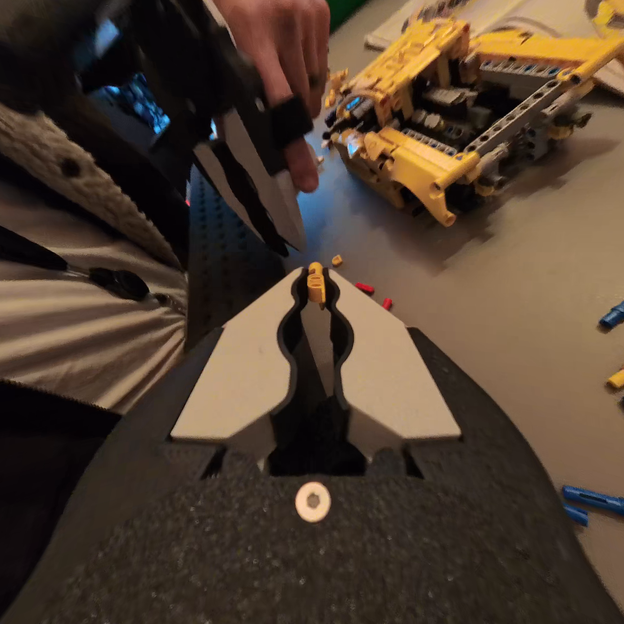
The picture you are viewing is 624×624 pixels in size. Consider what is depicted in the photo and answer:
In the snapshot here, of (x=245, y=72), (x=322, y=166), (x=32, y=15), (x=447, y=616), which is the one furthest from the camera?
(x=322, y=166)

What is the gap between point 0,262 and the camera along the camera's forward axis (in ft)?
0.638

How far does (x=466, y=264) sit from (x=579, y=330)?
0.064 metres

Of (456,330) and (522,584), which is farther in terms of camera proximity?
(456,330)

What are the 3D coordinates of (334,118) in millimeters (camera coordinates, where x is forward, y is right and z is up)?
(314, 25, 217)

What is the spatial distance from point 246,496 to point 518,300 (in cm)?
15.8

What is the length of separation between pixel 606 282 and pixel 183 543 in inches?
7.28

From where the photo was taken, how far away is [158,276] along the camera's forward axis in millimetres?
314

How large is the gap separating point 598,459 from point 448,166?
0.146 meters

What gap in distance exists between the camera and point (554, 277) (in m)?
0.144

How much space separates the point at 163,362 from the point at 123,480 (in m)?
0.226

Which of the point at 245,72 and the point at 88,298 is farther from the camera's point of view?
the point at 88,298

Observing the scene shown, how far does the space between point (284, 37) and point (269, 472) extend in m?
0.252

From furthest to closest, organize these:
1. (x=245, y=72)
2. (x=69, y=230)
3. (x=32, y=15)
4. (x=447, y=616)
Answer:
(x=69, y=230), (x=245, y=72), (x=32, y=15), (x=447, y=616)

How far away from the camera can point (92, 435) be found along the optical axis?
20.0 cm

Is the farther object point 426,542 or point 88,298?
point 88,298

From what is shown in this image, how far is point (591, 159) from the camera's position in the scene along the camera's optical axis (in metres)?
0.160

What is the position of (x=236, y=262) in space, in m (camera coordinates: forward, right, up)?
(0.279, -0.072, 0.049)

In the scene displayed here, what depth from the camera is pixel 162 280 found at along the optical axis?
31.9cm

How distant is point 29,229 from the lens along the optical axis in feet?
0.724

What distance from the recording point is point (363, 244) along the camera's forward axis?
0.229 m

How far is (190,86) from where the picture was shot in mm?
164

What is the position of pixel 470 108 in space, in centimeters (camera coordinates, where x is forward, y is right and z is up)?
(18.1, 10.4, 13.3)
